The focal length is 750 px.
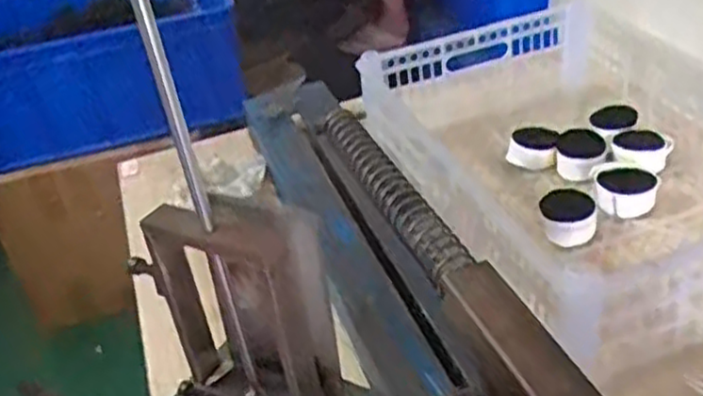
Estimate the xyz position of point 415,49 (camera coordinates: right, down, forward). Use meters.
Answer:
(0.063, -0.147, 0.741)

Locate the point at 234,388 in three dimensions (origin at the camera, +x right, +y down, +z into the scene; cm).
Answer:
(-5.4, 8.9, 34.6)

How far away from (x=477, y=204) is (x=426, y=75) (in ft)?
0.727

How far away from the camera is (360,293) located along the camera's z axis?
577 mm

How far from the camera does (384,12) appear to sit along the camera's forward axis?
6.888 feet

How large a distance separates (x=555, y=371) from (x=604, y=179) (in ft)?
1.179

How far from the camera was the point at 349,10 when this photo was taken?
2.255 meters

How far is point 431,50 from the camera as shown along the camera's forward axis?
745 mm

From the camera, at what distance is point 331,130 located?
559 millimetres

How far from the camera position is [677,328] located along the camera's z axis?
530 mm

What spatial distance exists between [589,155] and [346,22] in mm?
1647

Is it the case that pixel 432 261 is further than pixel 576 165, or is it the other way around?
pixel 576 165

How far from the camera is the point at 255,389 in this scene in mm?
340

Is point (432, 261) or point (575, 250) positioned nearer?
point (432, 261)

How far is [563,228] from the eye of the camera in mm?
646

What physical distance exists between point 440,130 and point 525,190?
11.9cm

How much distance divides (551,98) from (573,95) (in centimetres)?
2.3

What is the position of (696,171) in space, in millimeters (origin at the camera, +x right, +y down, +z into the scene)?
(318, -25, 688)

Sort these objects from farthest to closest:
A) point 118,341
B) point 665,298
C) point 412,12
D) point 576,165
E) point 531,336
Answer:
point 412,12
point 118,341
point 576,165
point 665,298
point 531,336

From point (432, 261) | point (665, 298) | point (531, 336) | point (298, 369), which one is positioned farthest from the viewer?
point (665, 298)

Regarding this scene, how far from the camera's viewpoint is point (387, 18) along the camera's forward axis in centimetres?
210.8

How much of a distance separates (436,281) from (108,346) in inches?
51.94

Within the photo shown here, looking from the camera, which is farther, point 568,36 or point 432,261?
point 568,36
